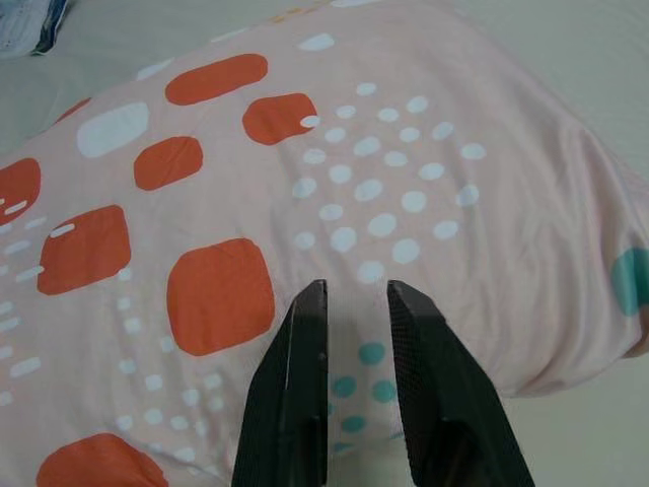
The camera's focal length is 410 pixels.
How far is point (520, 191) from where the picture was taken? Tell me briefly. In this image, the depth of point (520, 191) is roughly 21.8 centimetres.
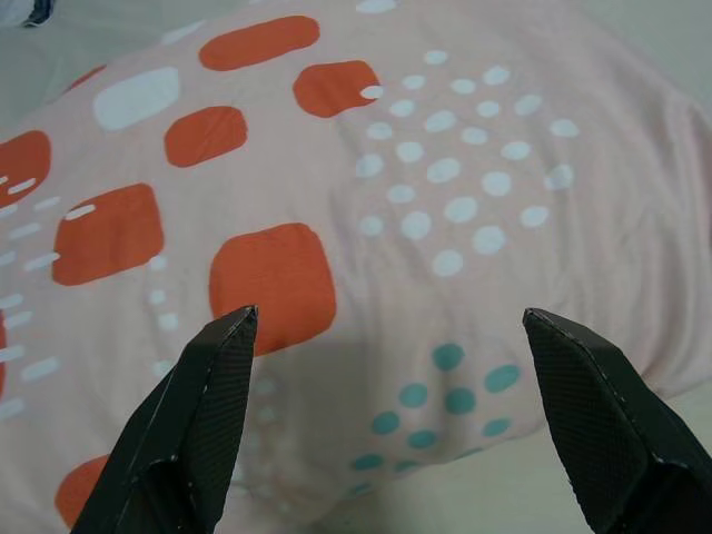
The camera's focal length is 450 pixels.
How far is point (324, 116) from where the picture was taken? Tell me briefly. In this image, the depth of point (324, 116) is roughly 22.9 centimetres.
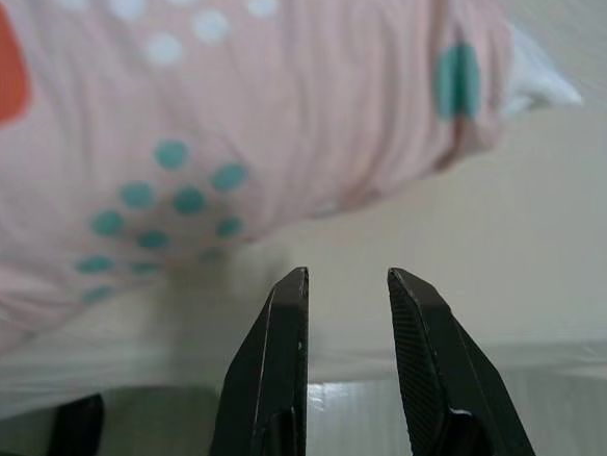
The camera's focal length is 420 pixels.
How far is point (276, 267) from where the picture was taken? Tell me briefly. In this image, the depth of point (276, 267) is roughly 28.9 centimetres.
